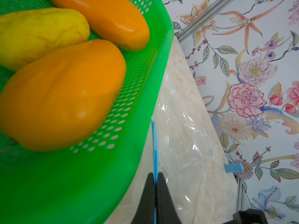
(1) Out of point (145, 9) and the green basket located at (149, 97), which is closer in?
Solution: Closer: the green basket located at (149, 97)
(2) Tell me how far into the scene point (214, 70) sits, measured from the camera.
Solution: The depth is 61.4 cm.
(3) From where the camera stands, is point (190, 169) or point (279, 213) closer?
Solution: Point (190, 169) is closer to the camera.
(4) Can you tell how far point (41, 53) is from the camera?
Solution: That's 11.3 cm.
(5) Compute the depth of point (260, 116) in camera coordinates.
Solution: It's 52.3 cm away.
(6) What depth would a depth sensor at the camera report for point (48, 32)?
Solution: That's 11.8 cm.
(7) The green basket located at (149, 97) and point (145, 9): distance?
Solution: Roughly 25.2 cm.
